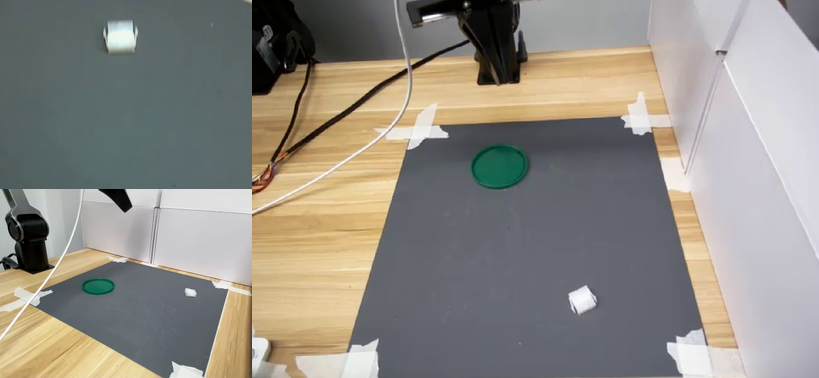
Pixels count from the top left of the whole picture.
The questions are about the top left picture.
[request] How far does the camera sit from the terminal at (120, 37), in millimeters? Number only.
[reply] 334
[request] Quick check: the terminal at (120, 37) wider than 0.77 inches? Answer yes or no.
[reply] yes
